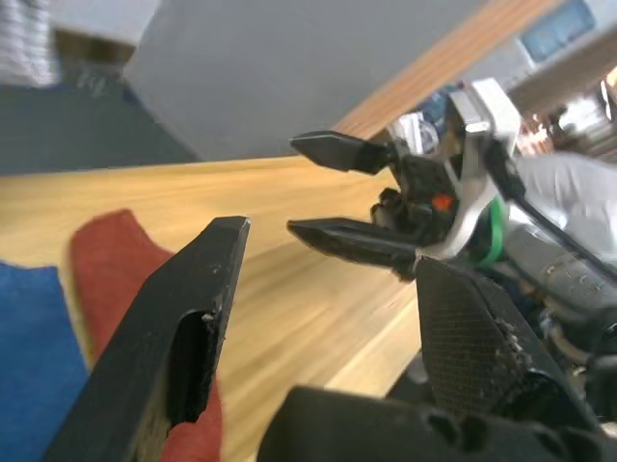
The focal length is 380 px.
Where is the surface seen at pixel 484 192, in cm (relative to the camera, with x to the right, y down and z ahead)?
(9.5, -2.1, 20.1)

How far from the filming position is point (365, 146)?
26.3cm

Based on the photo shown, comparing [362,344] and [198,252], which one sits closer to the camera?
[198,252]

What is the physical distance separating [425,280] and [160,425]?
0.071 meters

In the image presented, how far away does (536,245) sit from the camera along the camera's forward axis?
0.269 metres

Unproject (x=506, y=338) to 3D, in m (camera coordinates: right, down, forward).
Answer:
(0.036, 0.019, 0.067)

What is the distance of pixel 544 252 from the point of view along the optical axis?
0.268 meters

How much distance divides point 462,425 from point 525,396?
0.017 metres

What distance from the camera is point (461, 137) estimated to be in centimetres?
19.1

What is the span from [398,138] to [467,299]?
0.205m

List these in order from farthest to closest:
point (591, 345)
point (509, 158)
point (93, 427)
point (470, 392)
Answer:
point (591, 345) > point (509, 158) > point (470, 392) > point (93, 427)

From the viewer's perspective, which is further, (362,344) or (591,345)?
(362,344)

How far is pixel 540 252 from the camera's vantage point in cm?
26.9

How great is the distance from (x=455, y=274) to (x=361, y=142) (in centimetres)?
18.8

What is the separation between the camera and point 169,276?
0.227 feet

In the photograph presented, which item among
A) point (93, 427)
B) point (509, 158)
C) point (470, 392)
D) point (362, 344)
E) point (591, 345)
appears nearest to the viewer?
point (93, 427)

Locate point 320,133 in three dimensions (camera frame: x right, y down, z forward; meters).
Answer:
(0.009, -0.066, 0.254)

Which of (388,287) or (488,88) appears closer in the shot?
(488,88)

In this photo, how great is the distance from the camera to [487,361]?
7.0 centimetres

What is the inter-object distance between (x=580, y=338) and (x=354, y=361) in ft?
0.617

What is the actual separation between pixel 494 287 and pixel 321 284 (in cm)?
32.9

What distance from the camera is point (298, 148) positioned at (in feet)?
0.838

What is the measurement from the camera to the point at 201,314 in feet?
0.207
